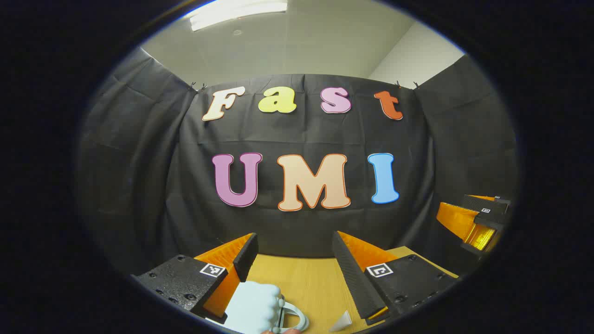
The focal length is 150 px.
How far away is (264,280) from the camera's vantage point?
42.0 cm

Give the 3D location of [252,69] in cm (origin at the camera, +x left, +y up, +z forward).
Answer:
(40.0, 105.6, 102.8)

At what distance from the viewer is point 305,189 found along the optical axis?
67.2 cm

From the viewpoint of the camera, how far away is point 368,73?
0.757 meters

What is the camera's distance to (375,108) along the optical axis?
2.343ft

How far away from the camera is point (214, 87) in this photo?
0.871 meters

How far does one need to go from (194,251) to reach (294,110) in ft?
3.894

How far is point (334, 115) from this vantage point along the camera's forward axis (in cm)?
73.7

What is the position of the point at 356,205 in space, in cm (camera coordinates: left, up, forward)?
(-28.5, -19.2, 64.6)

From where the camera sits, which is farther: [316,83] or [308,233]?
[316,83]

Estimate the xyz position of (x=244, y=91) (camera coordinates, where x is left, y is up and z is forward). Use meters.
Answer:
(0.343, 0.596, 0.823)

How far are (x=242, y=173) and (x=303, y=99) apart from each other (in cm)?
56.9

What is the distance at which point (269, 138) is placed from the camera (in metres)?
0.727

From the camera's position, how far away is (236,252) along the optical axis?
0.094 m

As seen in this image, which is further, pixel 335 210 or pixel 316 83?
pixel 316 83

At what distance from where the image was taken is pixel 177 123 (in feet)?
2.420

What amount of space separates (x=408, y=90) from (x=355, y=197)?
93.3 centimetres

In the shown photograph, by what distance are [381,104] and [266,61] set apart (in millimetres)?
1029

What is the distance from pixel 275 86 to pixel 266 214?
0.878 m

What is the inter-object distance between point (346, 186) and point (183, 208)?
956 mm
